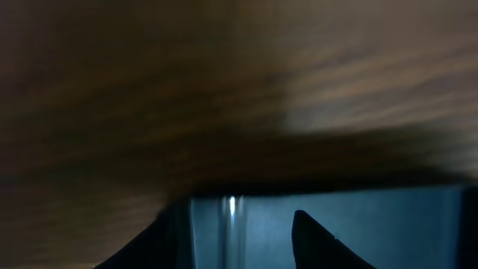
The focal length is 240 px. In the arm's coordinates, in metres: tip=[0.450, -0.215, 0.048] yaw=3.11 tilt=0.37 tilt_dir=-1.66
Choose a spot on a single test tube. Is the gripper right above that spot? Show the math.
Single test tube: at (232, 231)
Spot straight below the gripper: (233, 186)
Gap right in the image ≈ 0.000 m
Gap up in the image ≈ -0.029 m
Image right, in the arm's axes = (cos(yaw), sin(yaw)) = (cos(3.11), sin(3.11)) = (-1.000, 0.032)
Image up, in the arm's axes = (-sin(yaw), cos(yaw)) = (-0.032, -1.000)
Move = gap right · image right + gap up · image up = 0.000 · (-1.000, 0.032) + (-0.029) · (-0.032, -1.000) = (0.001, 0.029) m
Target = tip + move = (0.450, -0.215) + (0.001, 0.029) = (0.451, -0.186) m
Length of the move = √(0.001² + 0.029²) = 0.029 m
Lined up (within 0.02 m)? 0.029 ≥ 0.02, so no
